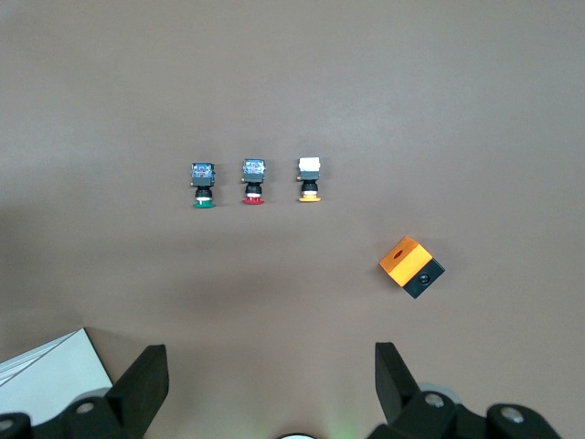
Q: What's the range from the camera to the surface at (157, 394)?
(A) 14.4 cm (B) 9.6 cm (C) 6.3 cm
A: A
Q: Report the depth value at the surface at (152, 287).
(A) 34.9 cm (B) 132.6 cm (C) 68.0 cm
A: C
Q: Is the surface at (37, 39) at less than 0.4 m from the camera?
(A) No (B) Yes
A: A
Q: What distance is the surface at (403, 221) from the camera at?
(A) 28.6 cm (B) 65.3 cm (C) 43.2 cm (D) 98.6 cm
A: B
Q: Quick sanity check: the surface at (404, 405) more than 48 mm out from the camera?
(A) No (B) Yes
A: B
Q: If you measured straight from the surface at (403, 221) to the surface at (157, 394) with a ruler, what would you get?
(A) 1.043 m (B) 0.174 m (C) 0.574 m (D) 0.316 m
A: C
